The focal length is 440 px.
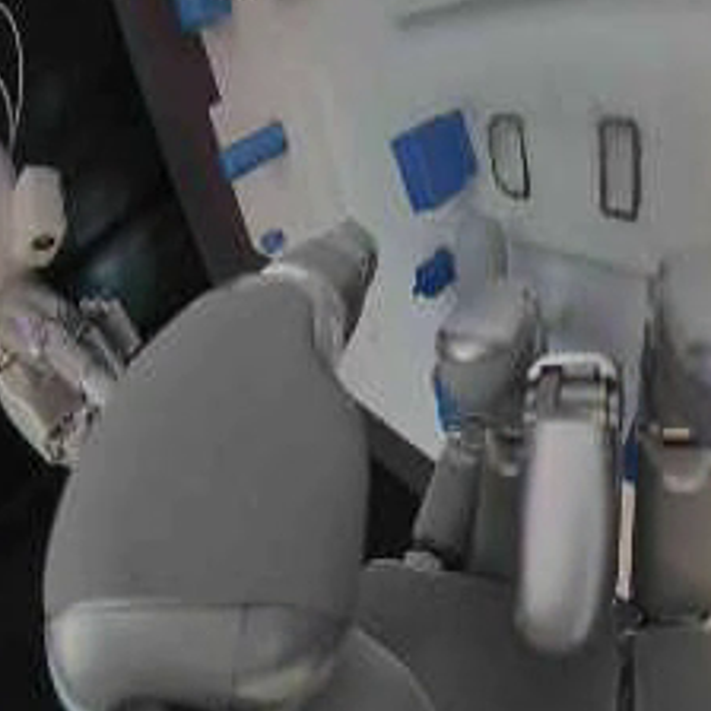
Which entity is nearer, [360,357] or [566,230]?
[566,230]

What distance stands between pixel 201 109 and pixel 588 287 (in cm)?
36.3

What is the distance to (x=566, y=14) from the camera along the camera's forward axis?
3.71 inches

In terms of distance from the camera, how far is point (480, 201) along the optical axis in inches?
5.87

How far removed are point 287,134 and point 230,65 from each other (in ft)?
0.249

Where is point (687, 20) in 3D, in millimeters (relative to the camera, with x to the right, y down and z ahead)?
(77, -62, 70)

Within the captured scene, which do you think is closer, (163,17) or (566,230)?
(566,230)

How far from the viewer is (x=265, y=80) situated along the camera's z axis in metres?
0.239

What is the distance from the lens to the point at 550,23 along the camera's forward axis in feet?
0.325

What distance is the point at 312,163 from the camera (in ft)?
0.775

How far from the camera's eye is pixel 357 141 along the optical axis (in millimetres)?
194

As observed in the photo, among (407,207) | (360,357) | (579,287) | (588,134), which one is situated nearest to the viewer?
(588,134)

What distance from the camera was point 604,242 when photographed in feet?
0.376

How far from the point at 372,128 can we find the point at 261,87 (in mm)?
104

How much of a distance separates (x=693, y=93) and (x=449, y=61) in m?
0.081

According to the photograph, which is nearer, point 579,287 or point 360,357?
point 579,287

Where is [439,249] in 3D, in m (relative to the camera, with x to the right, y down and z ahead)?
(0.037, -0.038, 0.190)

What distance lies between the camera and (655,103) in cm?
8.4

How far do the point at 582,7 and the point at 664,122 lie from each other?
0.109 ft

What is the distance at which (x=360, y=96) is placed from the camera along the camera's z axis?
17.7 cm

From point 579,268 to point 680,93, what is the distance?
0.202 ft

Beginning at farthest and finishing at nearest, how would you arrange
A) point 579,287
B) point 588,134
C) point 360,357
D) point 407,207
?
1. point 360,357
2. point 407,207
3. point 579,287
4. point 588,134

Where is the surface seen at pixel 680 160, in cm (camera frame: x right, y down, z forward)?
(8.1, -3.8, 8.5)
